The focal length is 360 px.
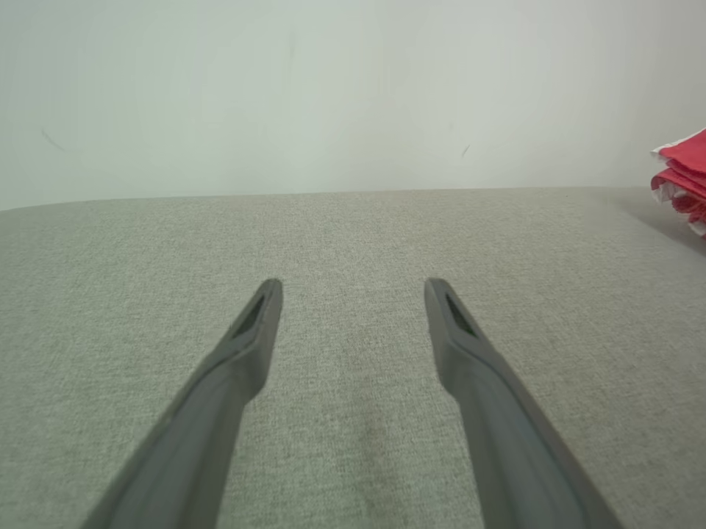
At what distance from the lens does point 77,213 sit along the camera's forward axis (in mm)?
296

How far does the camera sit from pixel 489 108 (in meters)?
0.494

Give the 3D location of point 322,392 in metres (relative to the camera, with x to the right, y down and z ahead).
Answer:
(-0.013, 0.055, 0.153)

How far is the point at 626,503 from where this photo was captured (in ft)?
0.415

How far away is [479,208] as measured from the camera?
1.072 ft

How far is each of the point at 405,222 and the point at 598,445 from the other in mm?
188

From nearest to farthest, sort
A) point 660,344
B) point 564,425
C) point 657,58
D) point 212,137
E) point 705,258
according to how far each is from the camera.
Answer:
point 564,425
point 660,344
point 705,258
point 212,137
point 657,58

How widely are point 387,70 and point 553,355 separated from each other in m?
0.398

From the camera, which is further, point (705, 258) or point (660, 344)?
point (705, 258)

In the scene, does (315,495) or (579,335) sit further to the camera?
(579,335)

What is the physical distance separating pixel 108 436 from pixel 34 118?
17.85 inches

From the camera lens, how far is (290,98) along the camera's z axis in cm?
44.0

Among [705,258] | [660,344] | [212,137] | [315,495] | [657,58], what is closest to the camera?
[315,495]

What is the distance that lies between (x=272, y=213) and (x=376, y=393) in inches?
7.38

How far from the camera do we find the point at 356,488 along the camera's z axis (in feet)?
0.411

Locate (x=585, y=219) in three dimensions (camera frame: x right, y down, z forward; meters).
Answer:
(0.206, -0.040, 0.316)

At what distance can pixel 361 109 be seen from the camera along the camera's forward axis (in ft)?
1.518

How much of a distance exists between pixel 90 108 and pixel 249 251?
13.37 inches

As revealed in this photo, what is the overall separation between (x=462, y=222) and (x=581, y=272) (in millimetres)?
91

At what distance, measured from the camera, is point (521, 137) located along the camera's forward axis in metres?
0.527

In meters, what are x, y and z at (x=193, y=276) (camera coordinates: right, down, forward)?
(-0.097, 0.007, 0.215)

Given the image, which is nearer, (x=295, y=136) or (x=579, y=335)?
(x=579, y=335)

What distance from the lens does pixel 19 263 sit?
226 millimetres
